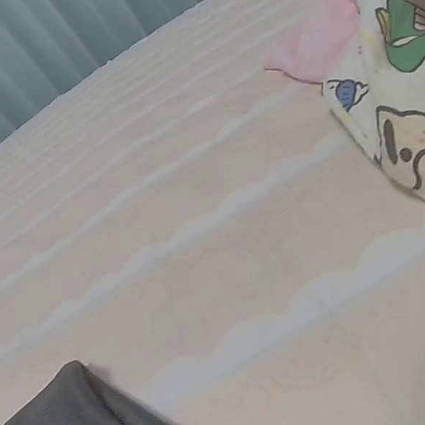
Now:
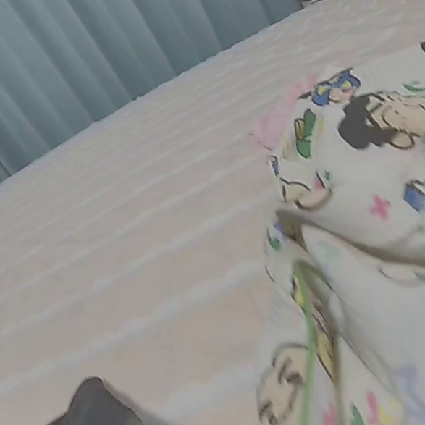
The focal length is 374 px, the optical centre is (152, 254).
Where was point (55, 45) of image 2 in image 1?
[13, 18]
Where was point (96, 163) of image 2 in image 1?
[60, 137]
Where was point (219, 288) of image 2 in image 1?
[281, 334]
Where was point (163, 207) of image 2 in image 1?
[150, 182]
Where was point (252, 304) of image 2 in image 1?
[368, 376]
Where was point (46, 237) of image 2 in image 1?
out of view
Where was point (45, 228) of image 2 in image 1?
out of view
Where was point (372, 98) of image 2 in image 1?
out of view
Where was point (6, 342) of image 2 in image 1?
out of view
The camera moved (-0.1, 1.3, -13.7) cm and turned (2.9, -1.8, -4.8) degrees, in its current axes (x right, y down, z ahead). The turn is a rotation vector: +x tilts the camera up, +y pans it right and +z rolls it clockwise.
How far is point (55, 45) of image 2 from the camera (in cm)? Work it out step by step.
In image 1: (13, 18)
Lens distortion: too large to triangulate
Depth ~ 126.9 cm
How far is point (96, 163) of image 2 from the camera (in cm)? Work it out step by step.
In image 1: (60, 137)
Lens distortion: too large to triangulate
Depth ~ 66.8 cm
